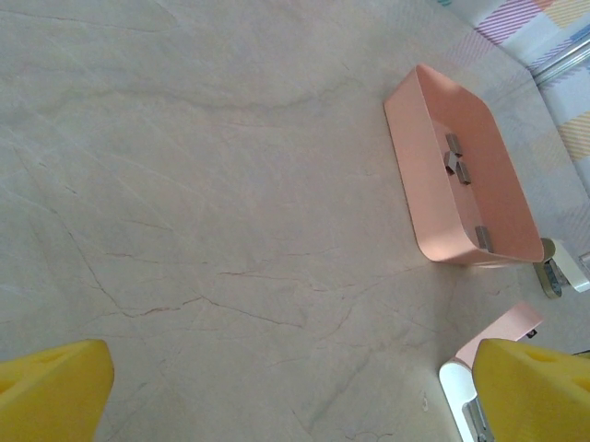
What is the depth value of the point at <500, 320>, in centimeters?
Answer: About 21.4 cm.
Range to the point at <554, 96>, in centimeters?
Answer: The camera is 77.8 cm from the point at <554, 96>.
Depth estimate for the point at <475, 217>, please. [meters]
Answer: The point at <475, 217> sits about 0.363 m away.
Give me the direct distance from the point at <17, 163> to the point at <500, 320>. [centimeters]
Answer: ~26.2 cm
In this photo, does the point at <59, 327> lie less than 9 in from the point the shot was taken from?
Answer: Yep.
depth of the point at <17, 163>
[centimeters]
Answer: Close to 15.1 cm.
